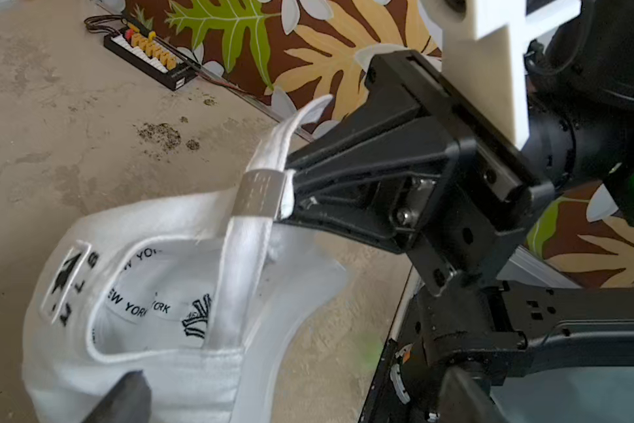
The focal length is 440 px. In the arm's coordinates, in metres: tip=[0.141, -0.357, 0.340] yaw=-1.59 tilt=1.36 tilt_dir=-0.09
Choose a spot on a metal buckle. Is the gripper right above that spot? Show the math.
Metal buckle: at (259, 193)
Spot straight below the gripper: below the picture
Offset right in the picture: about -0.009 m
Offset up in the picture: about 0.075 m
Picture right, in the arm's axes = (cos(yaw), sin(yaw)) = (cos(-1.59), sin(-1.59)) = (-0.019, -1.000)
Picture up, in the arm's axes = (-sin(yaw), cos(yaw)) = (1.000, -0.019)
Move = offset right * picture right + offset up * picture up = -0.009 * (-0.019, -1.000) + 0.075 * (1.000, -0.019) = (0.075, 0.008) m
Goal = tip + move = (0.141, -0.357) + (0.075, 0.008) = (0.216, -0.349) m
Length of the move = sqrt(0.075^2 + 0.008^2) = 0.075 m
Lined up (within 0.02 m)? 0.075 >= 0.02, so no
